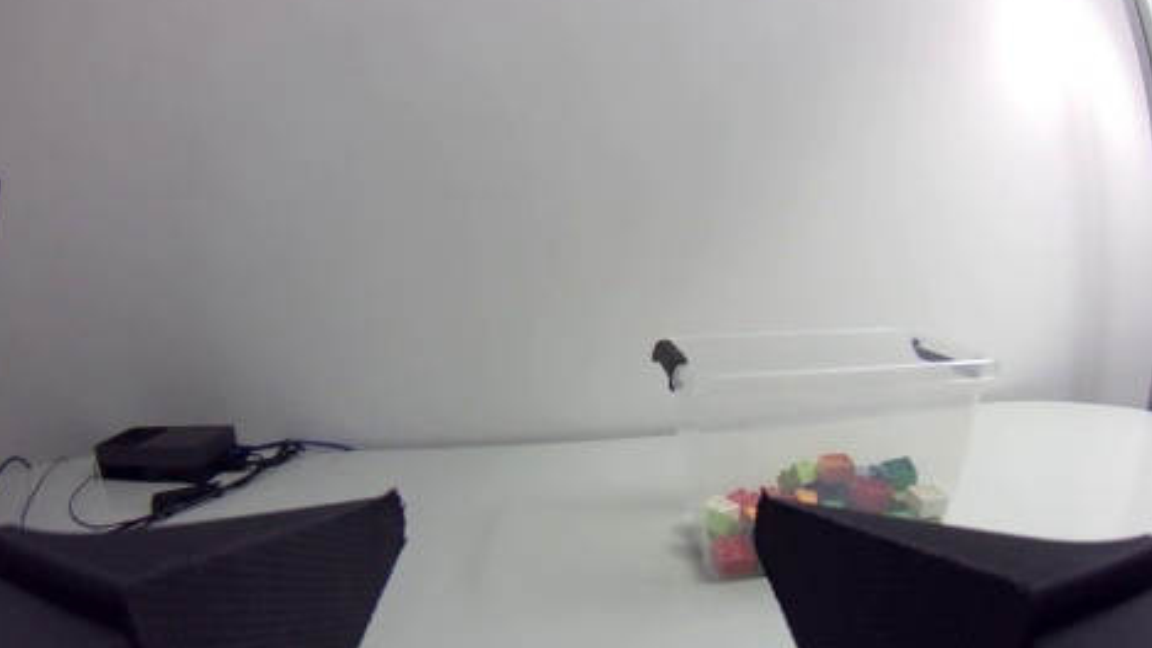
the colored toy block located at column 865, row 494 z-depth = 0.404 m
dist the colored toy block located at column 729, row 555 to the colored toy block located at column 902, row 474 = 0.159 m
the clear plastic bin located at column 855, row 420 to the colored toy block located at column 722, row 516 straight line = 0.126 m
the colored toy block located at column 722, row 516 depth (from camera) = 0.409 m
